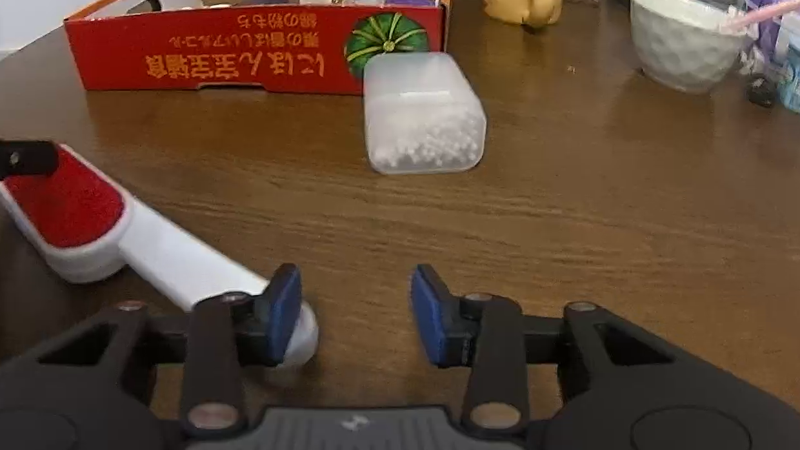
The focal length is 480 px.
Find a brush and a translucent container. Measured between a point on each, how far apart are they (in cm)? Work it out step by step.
Brush: pixel (88, 227), depth: about 19.8 cm
Translucent container: pixel (425, 117), depth: about 25.0 cm
Offset across the image: about 17.0 cm
Depth offset = 25.0 - 19.8 = 5.2 cm
Total distance = sqrt(offset across the image^2 + depth offset^2) = sqrt(17.0^2 + 5.2^2) = 17.8 cm
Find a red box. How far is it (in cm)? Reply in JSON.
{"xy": [124, 44], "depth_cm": 35.8}
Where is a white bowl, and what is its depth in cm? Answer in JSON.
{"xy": [683, 50], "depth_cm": 32.5}
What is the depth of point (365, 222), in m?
0.238
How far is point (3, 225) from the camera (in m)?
0.241
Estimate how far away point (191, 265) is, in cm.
17.6
